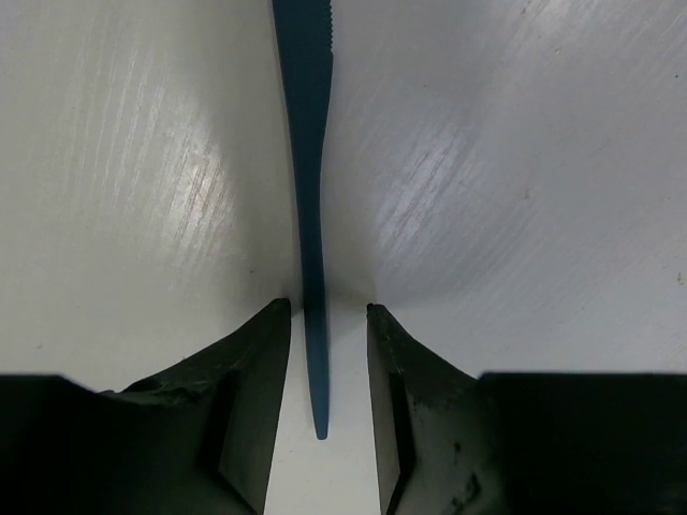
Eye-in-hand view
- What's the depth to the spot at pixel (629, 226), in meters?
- 0.145 meters.
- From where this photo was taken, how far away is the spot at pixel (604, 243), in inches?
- 5.8 inches.
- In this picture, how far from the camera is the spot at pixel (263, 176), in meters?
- 0.123 meters.
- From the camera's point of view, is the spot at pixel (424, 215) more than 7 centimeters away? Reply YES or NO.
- YES.
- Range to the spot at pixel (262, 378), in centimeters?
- 10.6 centimeters.
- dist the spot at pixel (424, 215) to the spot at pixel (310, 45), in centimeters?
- 6.0 centimeters.
